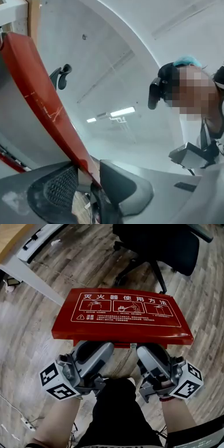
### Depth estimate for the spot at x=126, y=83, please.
3.11 m

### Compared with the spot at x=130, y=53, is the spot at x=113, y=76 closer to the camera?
No

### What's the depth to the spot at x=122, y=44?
2.40 m

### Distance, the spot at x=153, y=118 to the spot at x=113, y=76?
2.07 m

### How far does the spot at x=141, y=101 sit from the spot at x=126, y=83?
0.80 m

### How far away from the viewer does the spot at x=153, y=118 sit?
3.02 m

